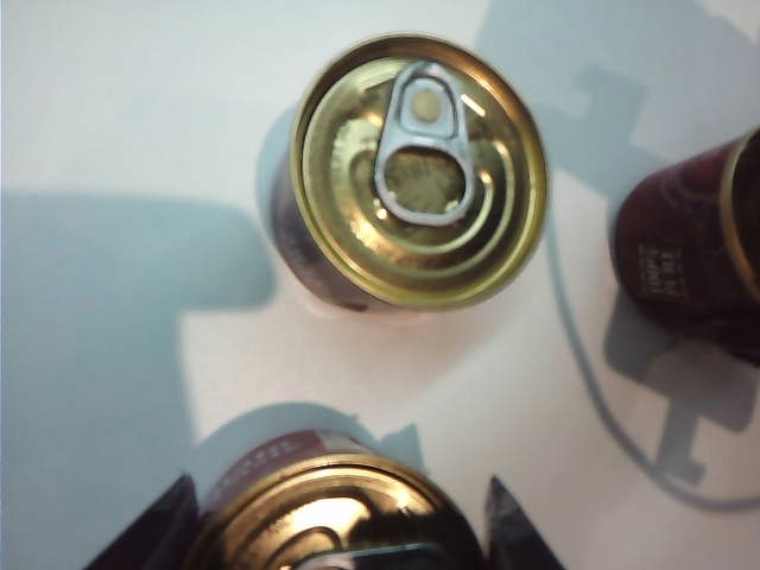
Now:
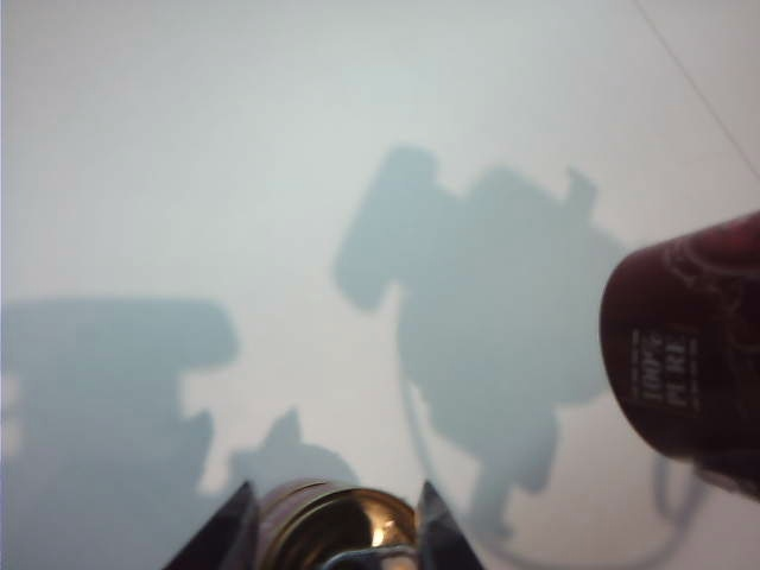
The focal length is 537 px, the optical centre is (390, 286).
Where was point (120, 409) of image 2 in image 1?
out of view
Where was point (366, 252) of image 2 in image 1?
out of view
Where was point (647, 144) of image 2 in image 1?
out of view
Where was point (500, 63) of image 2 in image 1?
out of view
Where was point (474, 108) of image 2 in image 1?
out of view
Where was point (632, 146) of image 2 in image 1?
out of view
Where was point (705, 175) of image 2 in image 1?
out of view
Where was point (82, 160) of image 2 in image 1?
out of view
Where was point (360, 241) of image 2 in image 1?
out of view
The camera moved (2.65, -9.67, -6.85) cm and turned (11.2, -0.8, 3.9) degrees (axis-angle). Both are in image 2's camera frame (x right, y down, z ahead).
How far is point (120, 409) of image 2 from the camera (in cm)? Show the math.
In image 1: out of view, so can't triangulate
Depth ~ 20.3 cm
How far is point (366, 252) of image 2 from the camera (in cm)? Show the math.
In image 1: out of view, so can't triangulate
Depth ~ 24.9 cm
